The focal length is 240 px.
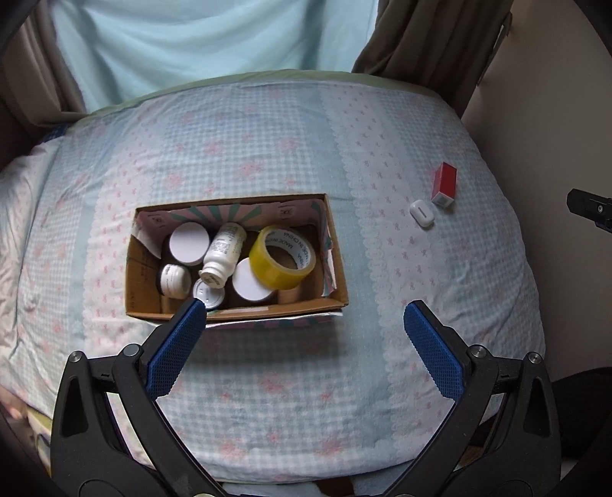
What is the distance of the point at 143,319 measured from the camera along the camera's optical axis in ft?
0.841

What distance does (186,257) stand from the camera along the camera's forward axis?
336mm

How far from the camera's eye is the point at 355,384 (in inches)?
12.87

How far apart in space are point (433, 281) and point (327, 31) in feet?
3.088

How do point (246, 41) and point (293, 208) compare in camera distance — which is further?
point (246, 41)

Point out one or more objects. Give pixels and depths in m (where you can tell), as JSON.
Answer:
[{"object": "yellow tape roll", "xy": [281, 257]}, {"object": "white earbud case", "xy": [421, 214], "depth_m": 0.449}, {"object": "cardboard box", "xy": [237, 309]}, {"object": "light blue checked quilt", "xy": [268, 382], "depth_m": 0.319}, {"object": "red box", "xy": [445, 184], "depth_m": 0.460}]

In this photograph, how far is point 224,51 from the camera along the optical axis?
2.238 ft

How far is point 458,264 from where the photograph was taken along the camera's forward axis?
16.92 inches

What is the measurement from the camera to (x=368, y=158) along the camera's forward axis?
50.9cm

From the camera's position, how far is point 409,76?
69.4cm

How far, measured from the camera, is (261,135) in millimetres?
510

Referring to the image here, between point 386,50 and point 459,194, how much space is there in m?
0.559

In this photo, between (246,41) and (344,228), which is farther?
(246,41)

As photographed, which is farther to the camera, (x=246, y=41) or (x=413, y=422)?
(x=246, y=41)

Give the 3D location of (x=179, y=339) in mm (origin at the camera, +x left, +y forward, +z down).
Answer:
(54, 83, 45)

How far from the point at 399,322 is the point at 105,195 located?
71.0 cm

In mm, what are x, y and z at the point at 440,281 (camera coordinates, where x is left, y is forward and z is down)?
(-271, 413, 97)

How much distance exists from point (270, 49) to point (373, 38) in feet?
1.328
